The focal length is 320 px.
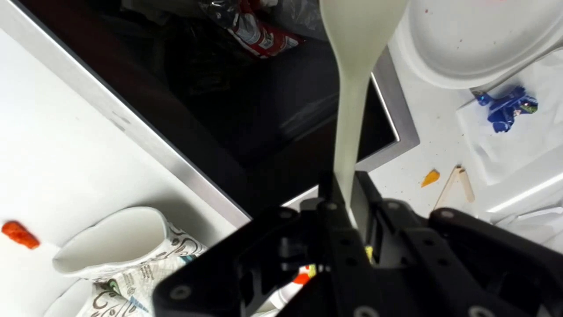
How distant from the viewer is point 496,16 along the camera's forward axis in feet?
0.747

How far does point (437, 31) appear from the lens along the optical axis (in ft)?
0.740

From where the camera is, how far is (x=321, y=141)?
0.331 metres

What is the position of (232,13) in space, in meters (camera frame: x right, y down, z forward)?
(-0.065, -0.184, 0.408)

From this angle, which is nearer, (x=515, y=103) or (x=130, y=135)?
(x=130, y=135)

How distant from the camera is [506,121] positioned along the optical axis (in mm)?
275

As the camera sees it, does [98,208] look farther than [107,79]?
Yes

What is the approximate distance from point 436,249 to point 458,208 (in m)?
0.306

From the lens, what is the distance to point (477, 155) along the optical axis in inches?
12.32

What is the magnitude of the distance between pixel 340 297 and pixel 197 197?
0.719 feet

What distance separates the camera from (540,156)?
33.2 centimetres

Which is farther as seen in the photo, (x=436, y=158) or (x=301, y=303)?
(x=436, y=158)

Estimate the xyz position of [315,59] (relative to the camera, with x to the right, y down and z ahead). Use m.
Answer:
(0.047, -0.153, 0.490)

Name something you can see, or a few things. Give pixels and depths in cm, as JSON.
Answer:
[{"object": "pale cream spoon", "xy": [354, 79], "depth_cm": 14.5}]

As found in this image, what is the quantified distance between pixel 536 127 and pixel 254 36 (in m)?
0.333

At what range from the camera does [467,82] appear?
24.2cm

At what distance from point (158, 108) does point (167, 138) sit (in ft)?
0.088

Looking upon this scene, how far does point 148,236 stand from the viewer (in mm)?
245
